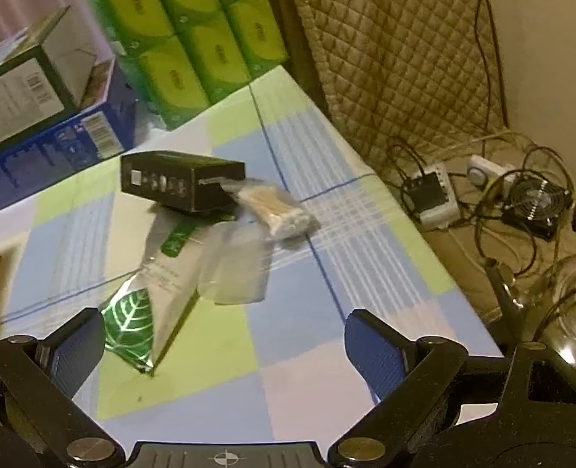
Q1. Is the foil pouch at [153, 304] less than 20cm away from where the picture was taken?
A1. No.

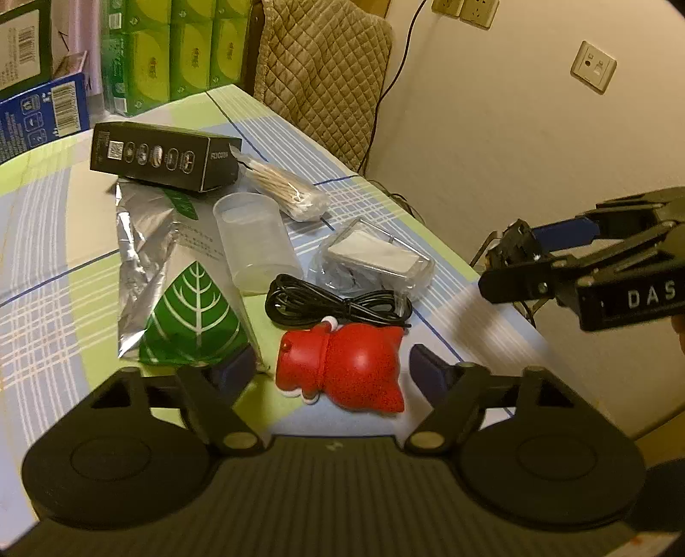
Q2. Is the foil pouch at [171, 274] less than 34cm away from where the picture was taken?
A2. Yes.

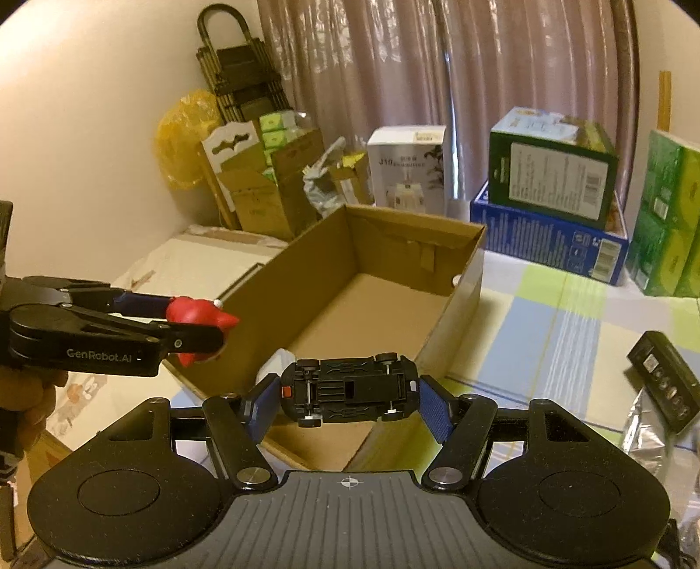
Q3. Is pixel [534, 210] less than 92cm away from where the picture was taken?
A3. Yes.

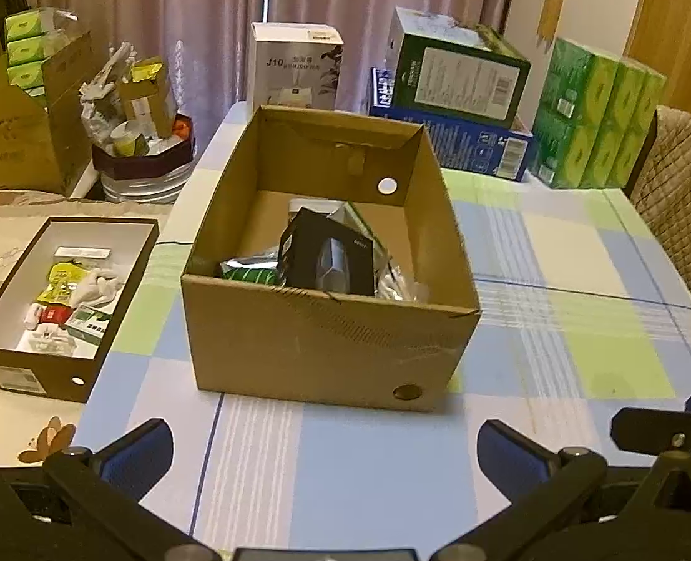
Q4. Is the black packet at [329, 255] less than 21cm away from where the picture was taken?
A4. No.

